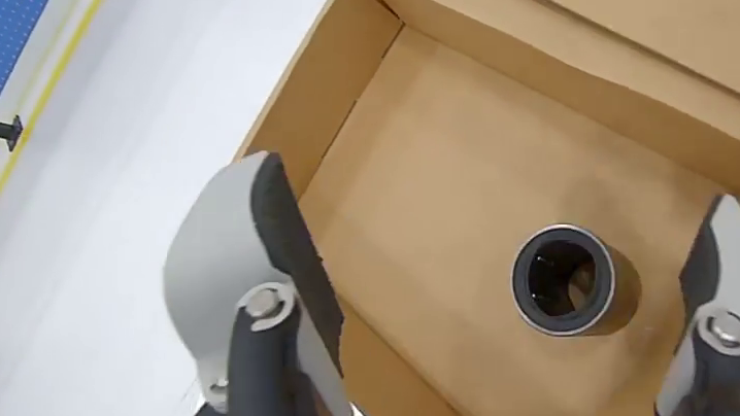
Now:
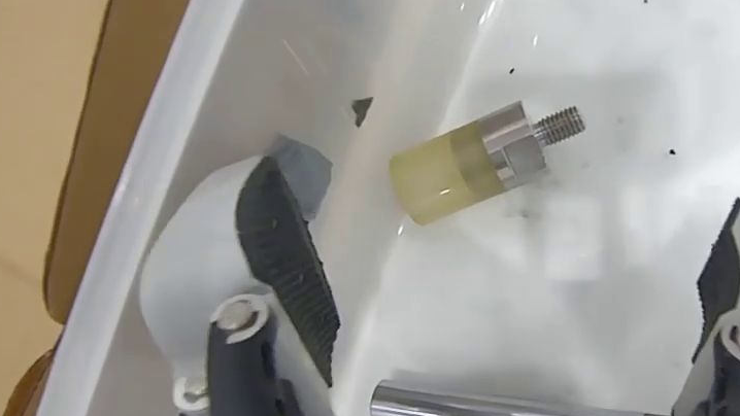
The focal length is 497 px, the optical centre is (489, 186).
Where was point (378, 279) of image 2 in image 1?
out of view
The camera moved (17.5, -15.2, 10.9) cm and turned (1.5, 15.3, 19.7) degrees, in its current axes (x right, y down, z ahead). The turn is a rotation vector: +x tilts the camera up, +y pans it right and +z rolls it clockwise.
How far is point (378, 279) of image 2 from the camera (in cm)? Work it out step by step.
In image 1: out of view, so can't triangulate
Depth ≈ 17.0 cm
